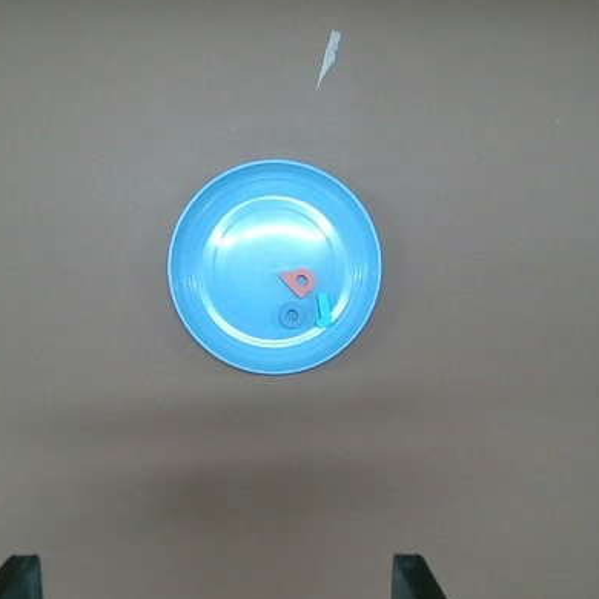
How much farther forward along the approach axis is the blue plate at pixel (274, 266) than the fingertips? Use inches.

16.4

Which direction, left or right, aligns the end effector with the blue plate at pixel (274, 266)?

right

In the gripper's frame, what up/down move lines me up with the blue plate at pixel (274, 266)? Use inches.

up by 3.9

